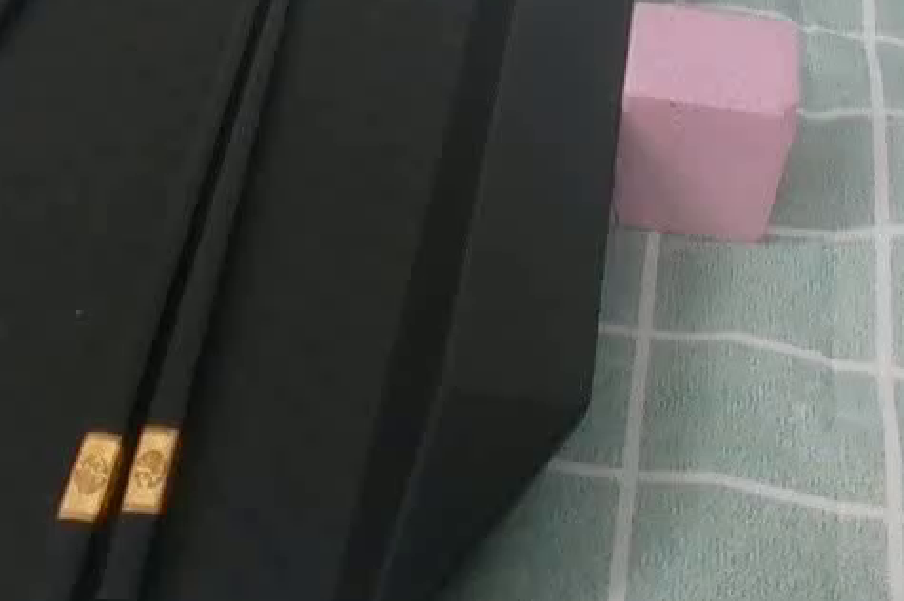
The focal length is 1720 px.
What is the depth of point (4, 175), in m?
0.359
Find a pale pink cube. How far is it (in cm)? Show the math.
Location: (705, 122)
Endpoints: (696, 235), (721, 8)
Apparent span = sqrt((721 - 696)^2 + (235 - 8)^2) = 228 px
True span ≈ 4.9 cm
Distance from the camera = focal length * true span / apparent span = 1720 * 4.9 / 228 = 37.0 cm
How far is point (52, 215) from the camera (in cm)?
35.0
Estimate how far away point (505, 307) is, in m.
0.295
